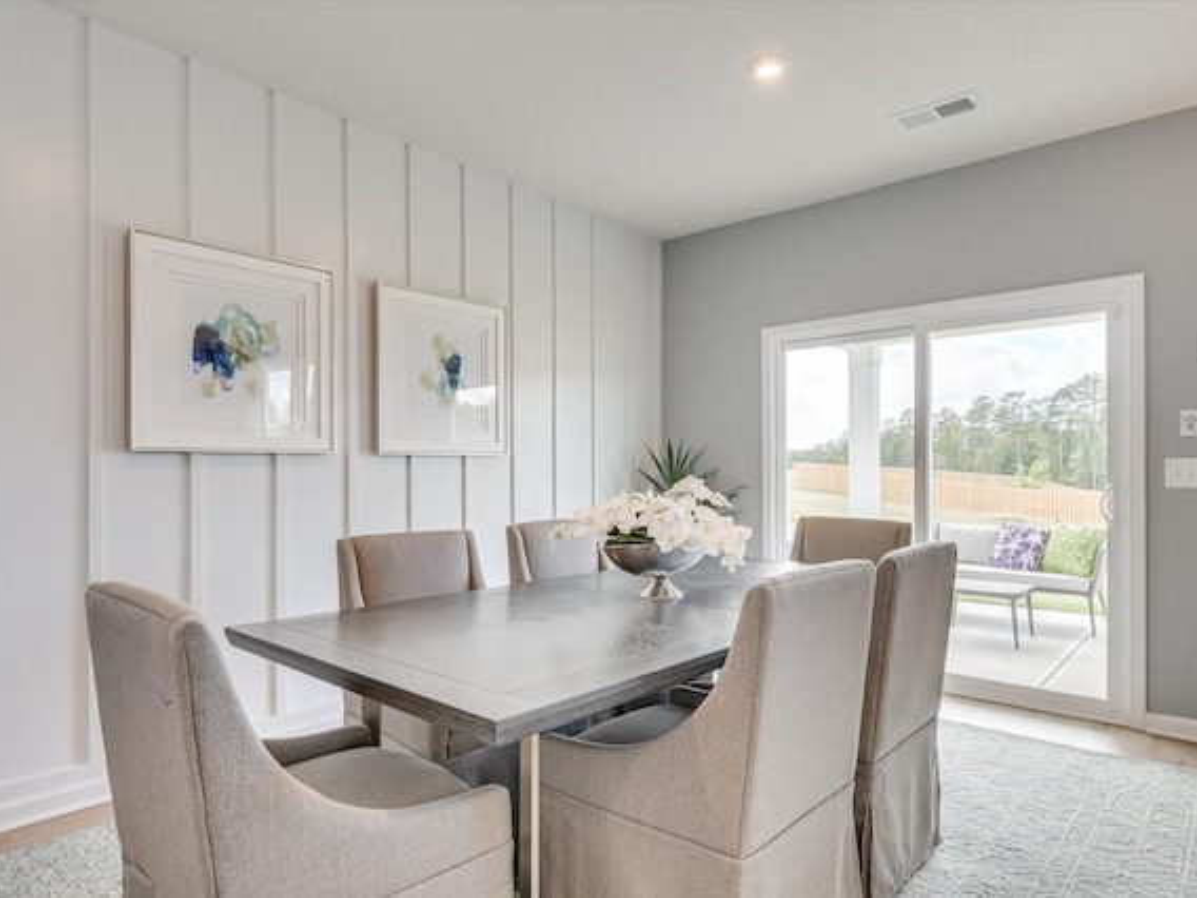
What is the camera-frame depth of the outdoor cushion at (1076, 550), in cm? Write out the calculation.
Edge pixels: (1046, 544), (1104, 544)
Real size across the view ≈ 27.2 cm
Apparent size = 1104 − 1046 = 58 px
Focal length ≈ 770 px
Distance from the camera = focal length × real size / apparent size = 770 × 27.2 / 58 = 361.1 cm
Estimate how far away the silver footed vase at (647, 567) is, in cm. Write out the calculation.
Edge pixels: (602, 546), (696, 563)
Real size across the view ≈ 28.7 cm
Apparent size = √((696 − 602)² + (563 − 546)²) = 96 px
Distance from the camera = focal length × real size / apparent size = 770 × 28.7 / 96 = 230.2 cm
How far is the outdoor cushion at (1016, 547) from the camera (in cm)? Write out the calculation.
Edge pixels: (995, 541), (1044, 553)
Real size across the view ≈ 24.5 cm
Apparent size = √((1044 − 995)² + (553 − 541)²) = 50 px
Distance from the camera = focal length × real size / apparent size = 770 × 24.5 / 50 = 377.3 cm
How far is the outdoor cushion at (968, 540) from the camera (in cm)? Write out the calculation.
Edge pixels: (936, 535), (998, 538)
Real size across the view ≈ 31.4 cm
Apparent size = √((998 − 936)² + (538 − 535)²) = 62 px
Distance from the camera = focal length × real size / apparent size = 770 × 31.4 / 62 = 390.0 cm
